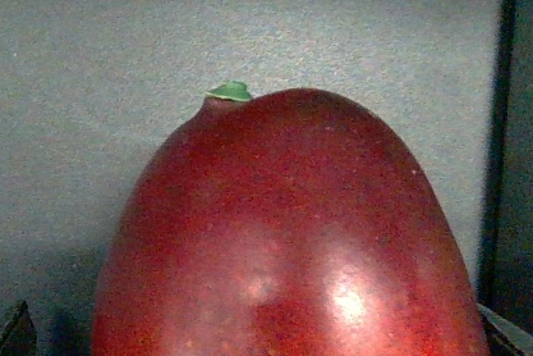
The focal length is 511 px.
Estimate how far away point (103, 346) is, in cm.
7.7
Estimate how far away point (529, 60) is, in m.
0.116
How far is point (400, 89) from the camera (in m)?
0.122
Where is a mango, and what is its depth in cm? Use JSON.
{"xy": [294, 323], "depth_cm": 6.5}
